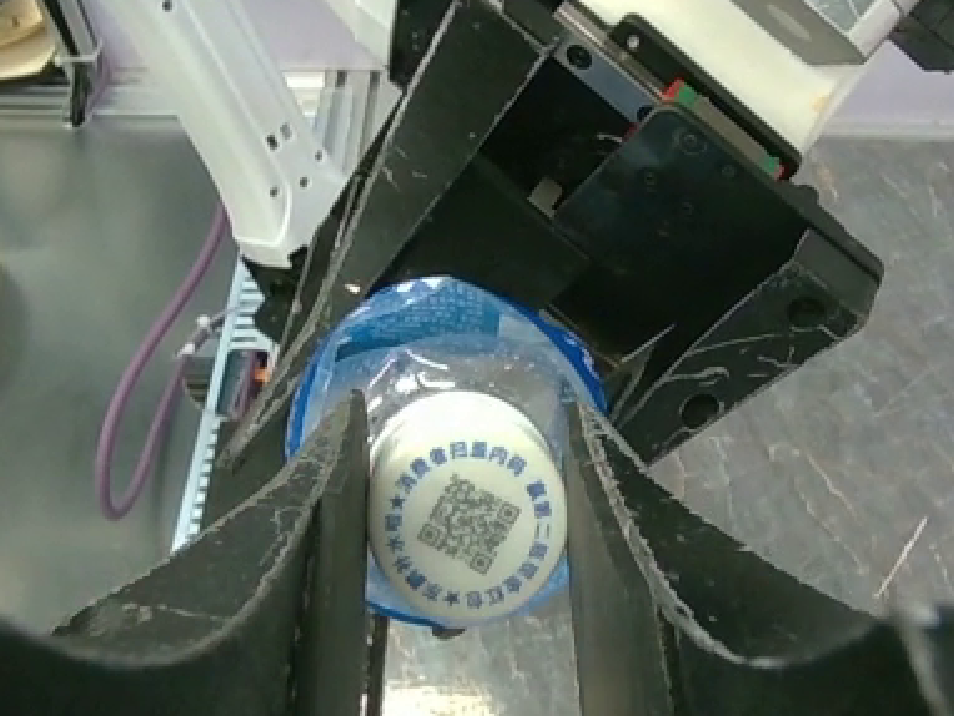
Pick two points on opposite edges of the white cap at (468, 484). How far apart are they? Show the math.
Real size ≈ 3.1 cm
Edge pixels: (468, 392), (468, 624)
Size in the image = 624 - 392 = 232 px
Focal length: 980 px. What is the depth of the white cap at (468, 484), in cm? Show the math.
Distance = focal length * real size / size in the image = 980 * 3.1 / 232 = 13.1 cm
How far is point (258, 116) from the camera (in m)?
0.514
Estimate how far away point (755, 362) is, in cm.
21.0
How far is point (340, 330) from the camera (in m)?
0.205
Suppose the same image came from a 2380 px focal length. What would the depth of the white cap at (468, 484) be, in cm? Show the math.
Distance = focal length * real size / size in the image = 2380 * 3.1 / 232 = 31.8 cm
